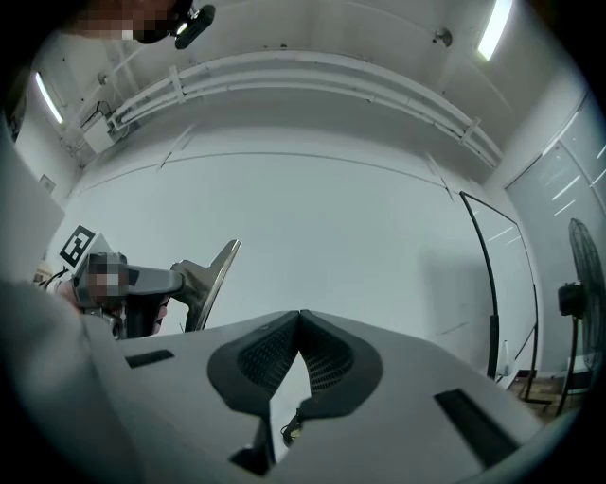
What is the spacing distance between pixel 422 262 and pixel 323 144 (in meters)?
1.149

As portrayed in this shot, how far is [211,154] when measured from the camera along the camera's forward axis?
94.9 centimetres

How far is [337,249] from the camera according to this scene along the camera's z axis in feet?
2.162

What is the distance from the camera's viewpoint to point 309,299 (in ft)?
1.817

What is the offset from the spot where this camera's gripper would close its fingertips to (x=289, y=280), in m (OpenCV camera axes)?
(-0.050, 0.114, 0.477)

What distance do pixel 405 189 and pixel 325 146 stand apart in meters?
0.726

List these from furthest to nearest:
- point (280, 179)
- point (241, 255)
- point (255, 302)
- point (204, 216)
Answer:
point (280, 179)
point (204, 216)
point (241, 255)
point (255, 302)

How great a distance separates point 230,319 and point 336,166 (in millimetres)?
1084

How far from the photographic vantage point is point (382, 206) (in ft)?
2.626

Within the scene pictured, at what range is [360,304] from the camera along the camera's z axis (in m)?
0.552

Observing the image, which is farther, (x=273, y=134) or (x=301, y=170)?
(x=273, y=134)

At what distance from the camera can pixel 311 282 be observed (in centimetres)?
58.6

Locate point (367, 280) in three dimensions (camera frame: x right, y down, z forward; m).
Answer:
(0.293, 0.180, 0.601)

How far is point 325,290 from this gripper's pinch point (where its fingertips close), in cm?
50.2

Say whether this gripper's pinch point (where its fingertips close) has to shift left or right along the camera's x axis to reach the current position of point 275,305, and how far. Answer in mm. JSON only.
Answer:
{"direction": "left", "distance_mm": 104}

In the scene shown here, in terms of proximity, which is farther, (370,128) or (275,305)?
(370,128)

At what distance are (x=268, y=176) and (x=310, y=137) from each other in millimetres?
679

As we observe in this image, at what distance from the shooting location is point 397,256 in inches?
26.01

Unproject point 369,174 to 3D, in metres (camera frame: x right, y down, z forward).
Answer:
(0.485, -0.481, 0.930)

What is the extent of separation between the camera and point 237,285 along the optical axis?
558 mm

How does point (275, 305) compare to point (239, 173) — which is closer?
point (275, 305)

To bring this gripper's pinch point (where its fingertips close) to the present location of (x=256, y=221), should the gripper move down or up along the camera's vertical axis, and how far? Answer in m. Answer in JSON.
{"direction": "up", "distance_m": 0.148}

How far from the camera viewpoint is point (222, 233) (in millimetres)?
658

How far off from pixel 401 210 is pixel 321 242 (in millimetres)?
592

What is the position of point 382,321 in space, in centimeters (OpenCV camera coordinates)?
(34.1, 35.2, 52.2)

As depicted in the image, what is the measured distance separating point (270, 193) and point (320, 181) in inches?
12.63

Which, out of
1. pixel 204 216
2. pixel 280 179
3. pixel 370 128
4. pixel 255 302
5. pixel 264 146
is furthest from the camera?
pixel 370 128
